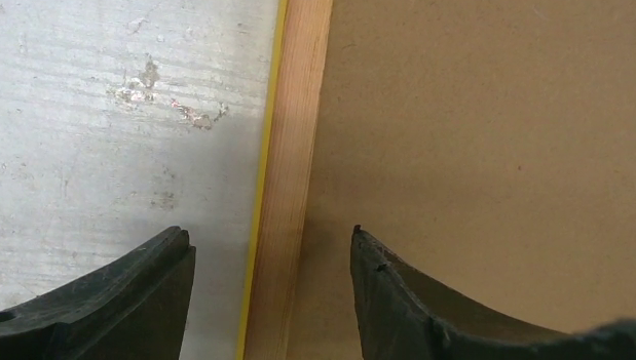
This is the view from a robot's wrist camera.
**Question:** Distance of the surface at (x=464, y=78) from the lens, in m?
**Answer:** 0.167 m

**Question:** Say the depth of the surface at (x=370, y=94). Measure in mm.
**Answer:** 159 mm

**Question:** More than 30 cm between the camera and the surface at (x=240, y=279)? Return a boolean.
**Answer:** false

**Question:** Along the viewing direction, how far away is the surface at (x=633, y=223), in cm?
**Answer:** 19.1 cm

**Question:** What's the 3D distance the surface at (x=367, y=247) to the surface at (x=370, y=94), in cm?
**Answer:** 6.2 cm

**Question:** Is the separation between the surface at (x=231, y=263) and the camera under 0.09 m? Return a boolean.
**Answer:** false

